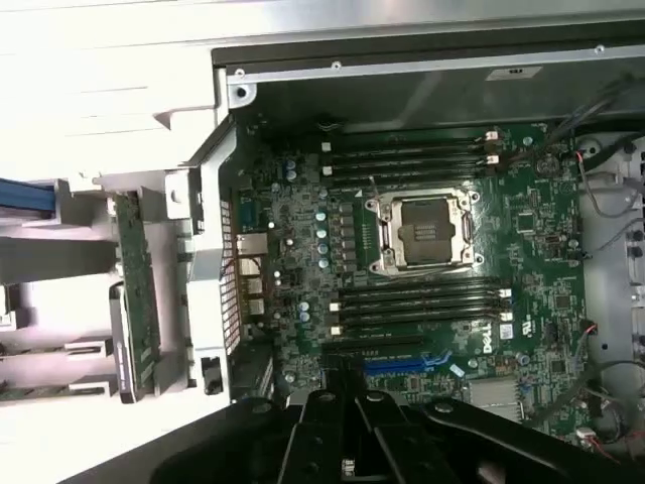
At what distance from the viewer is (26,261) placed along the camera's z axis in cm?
25.6

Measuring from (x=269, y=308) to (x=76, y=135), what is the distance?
24.5 cm

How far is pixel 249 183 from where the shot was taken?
0.335 m

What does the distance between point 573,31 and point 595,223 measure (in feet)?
0.668

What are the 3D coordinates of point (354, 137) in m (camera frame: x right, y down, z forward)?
(0.029, -0.098, 0.355)

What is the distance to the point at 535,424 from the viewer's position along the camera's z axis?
13.86 inches

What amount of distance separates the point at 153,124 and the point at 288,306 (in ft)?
0.696

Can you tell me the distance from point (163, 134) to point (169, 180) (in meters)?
0.179

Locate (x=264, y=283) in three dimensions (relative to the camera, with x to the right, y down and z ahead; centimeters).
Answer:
(-4.9, 3.2, 34.6)

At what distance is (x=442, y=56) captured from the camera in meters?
0.206

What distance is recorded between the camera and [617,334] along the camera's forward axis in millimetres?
351

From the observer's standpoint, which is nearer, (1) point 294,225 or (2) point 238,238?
(2) point 238,238

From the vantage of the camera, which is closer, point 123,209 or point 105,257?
point 123,209

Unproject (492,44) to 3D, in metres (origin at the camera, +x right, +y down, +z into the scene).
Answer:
(0.091, -0.108, 0.209)

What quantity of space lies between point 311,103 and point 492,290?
226 mm

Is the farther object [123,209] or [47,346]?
[47,346]

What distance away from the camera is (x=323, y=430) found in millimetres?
89

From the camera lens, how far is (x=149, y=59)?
0.371 m

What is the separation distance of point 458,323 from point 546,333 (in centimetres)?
8.1

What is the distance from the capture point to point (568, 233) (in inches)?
13.95

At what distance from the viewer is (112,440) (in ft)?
1.214
